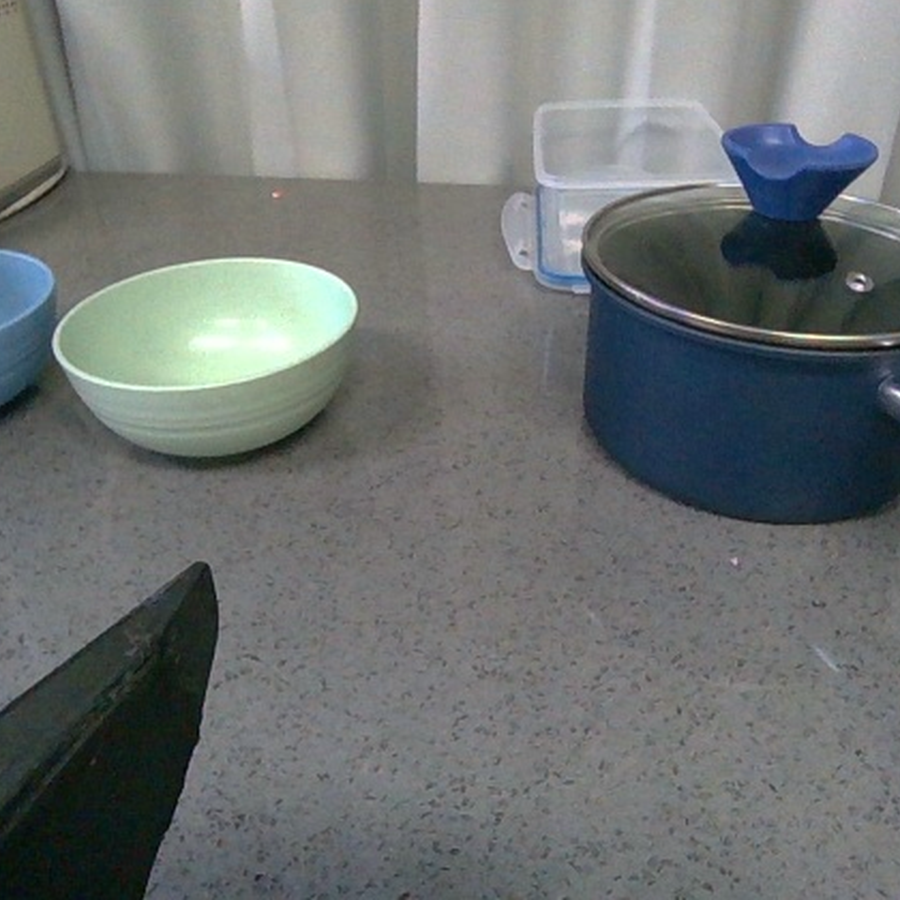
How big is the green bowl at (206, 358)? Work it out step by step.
True size ≈ 12.2 cm
Edge pixels: (56, 357), (346, 357)
Apparent size = 346 - 56 = 290 px
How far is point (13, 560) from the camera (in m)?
0.327
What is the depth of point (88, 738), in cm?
7.2
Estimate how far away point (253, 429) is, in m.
0.358
